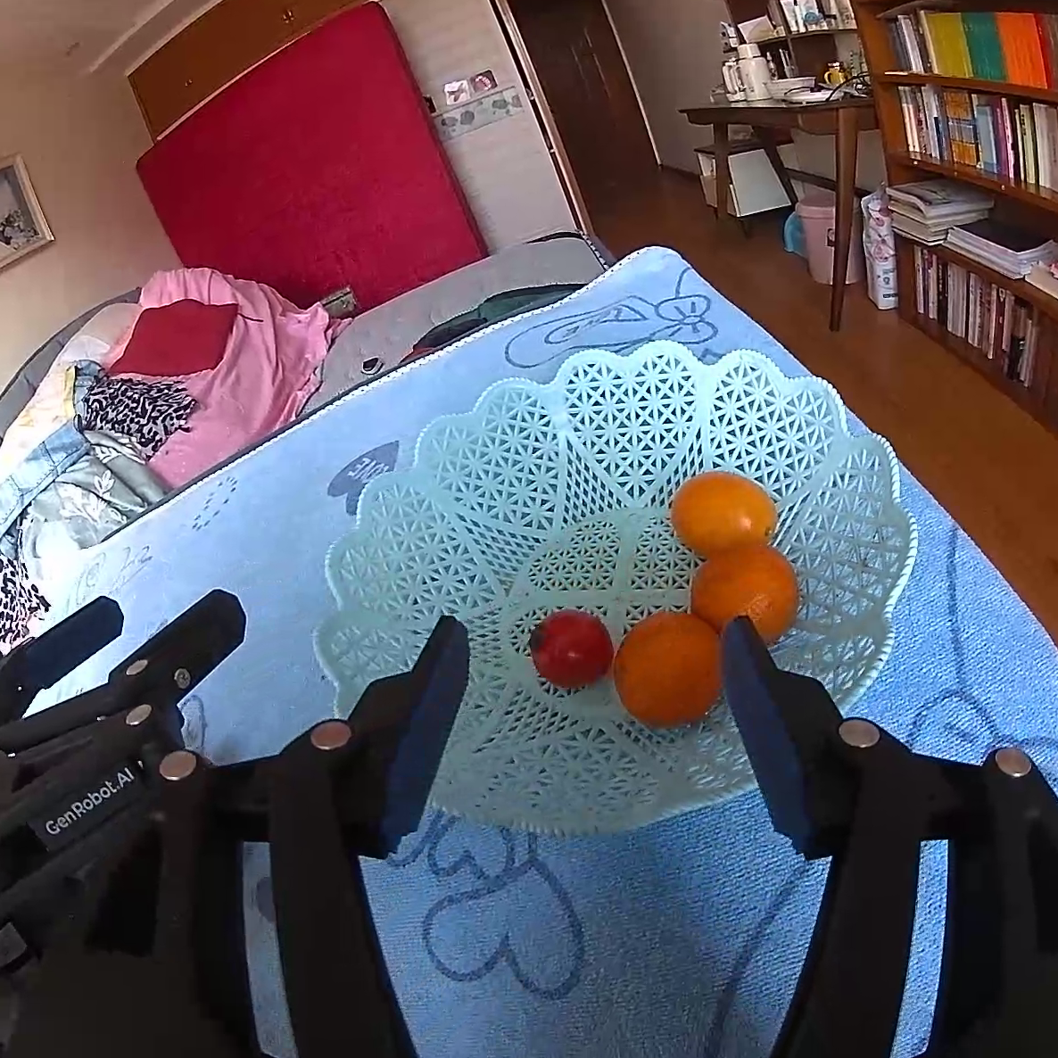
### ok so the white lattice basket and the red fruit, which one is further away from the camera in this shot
white lattice basket

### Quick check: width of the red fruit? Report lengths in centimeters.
2.8

